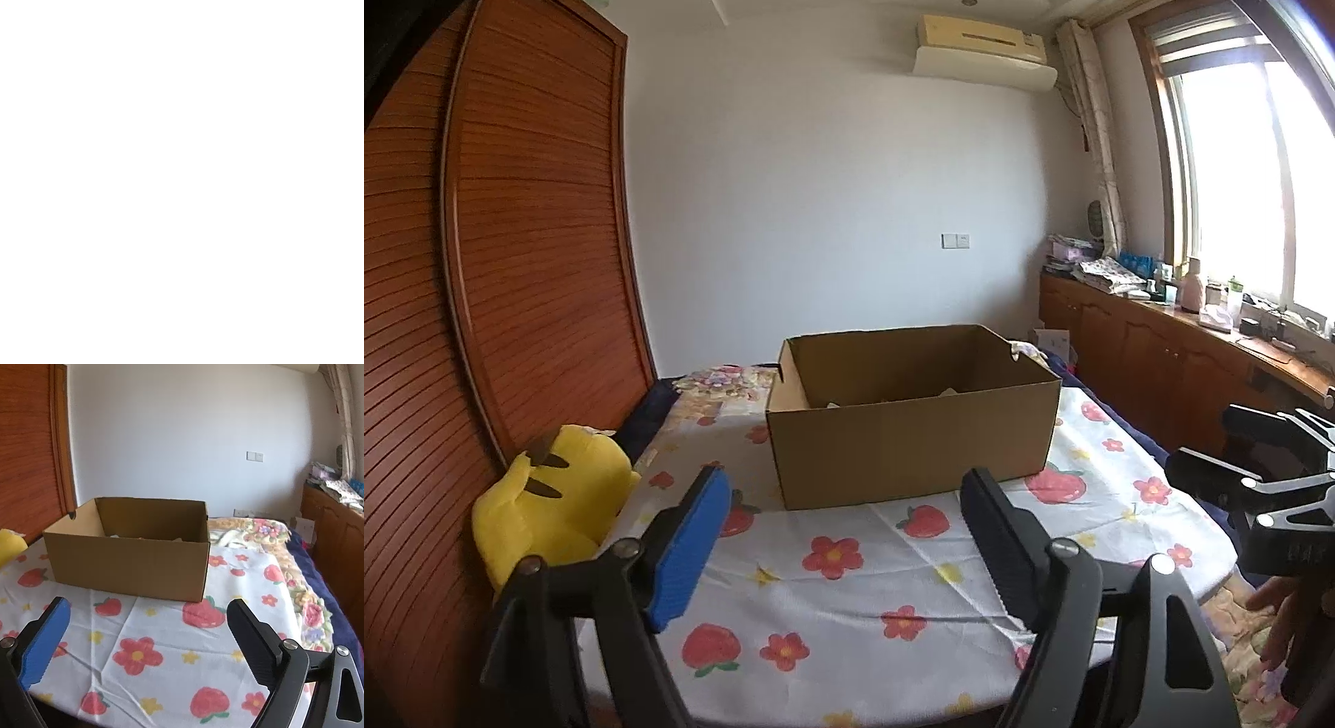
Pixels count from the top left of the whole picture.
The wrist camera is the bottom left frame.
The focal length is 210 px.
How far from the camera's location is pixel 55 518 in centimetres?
113.3

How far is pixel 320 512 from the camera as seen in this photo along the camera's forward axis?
1.588 meters

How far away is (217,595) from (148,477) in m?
1.903

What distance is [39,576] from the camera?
39.3 cm

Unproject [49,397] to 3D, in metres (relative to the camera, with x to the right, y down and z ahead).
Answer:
(-0.746, -0.892, 0.820)

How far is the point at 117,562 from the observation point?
1.109 ft

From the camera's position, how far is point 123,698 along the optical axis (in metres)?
0.199

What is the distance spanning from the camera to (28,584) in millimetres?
361

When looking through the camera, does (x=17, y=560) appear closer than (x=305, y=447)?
Yes

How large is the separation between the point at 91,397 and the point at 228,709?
250.0 centimetres

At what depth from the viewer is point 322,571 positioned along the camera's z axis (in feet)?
4.975

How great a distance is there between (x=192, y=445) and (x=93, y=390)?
48.30 inches

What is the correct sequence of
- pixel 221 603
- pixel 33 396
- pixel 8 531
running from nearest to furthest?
1. pixel 221 603
2. pixel 8 531
3. pixel 33 396

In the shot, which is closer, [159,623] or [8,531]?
[159,623]

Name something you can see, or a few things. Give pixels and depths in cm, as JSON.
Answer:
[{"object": "floral bed cover", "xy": [273, 533], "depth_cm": 123.7}, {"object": "white cloth", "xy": [154, 642], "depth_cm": 28.7}, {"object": "open brown cardboard box", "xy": [130, 553], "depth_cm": 32.7}]

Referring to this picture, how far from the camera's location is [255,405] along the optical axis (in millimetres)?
1596

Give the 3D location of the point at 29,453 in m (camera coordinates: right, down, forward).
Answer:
(-0.779, -0.492, 0.804)

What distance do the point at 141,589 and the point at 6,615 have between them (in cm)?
26.9
